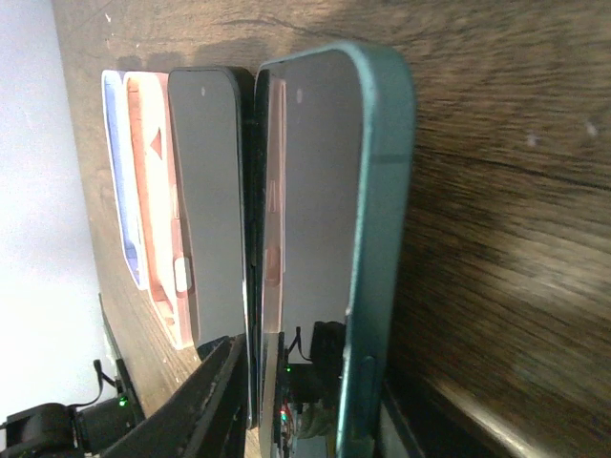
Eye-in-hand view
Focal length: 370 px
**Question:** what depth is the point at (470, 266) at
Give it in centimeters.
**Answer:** roughly 6.9 cm

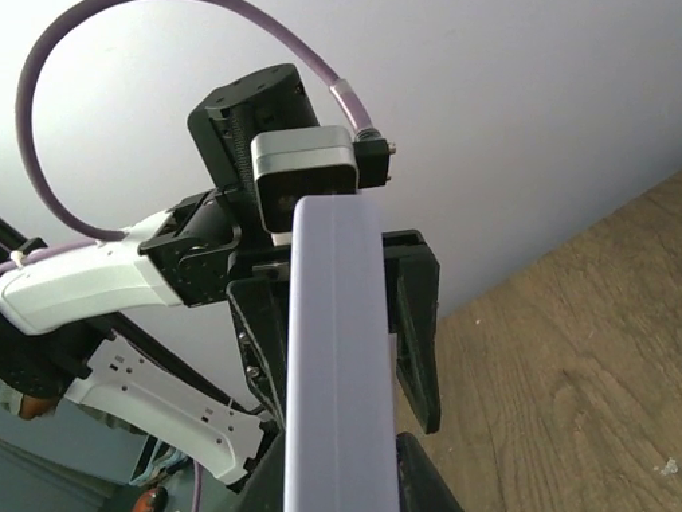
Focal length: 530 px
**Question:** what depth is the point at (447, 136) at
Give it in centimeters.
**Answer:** roughly 70.2 cm

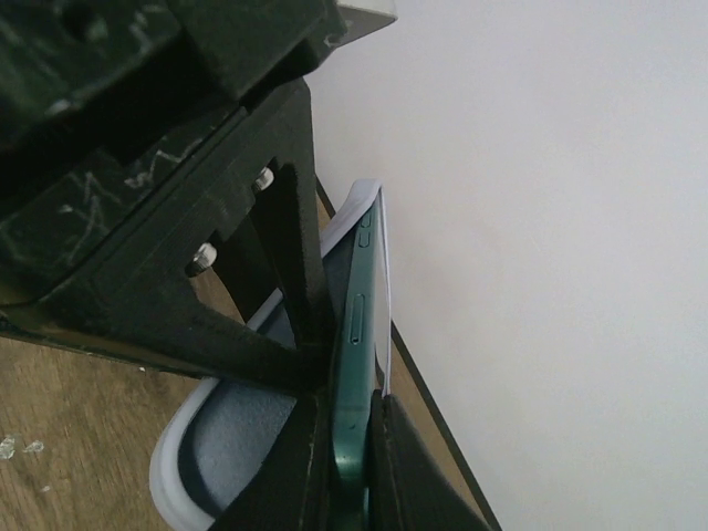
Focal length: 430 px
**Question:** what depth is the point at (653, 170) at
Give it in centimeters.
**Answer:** roughly 37.4 cm

